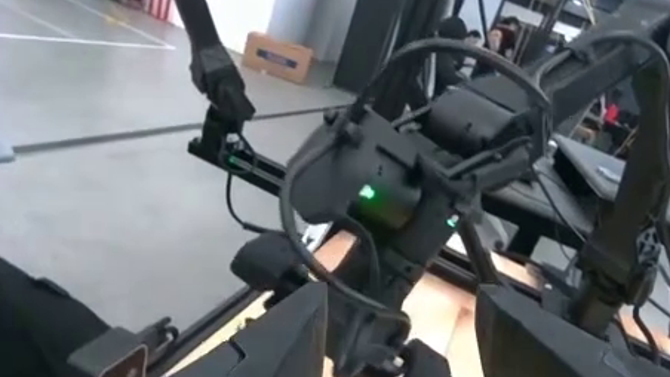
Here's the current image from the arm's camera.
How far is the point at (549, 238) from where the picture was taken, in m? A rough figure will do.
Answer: ~0.81 m
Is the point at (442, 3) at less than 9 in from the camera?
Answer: no
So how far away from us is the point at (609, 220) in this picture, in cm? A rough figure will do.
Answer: ~53 cm
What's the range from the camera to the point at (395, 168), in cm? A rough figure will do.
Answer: ~30 cm
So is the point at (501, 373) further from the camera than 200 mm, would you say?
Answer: no
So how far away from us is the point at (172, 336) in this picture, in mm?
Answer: ~368 mm
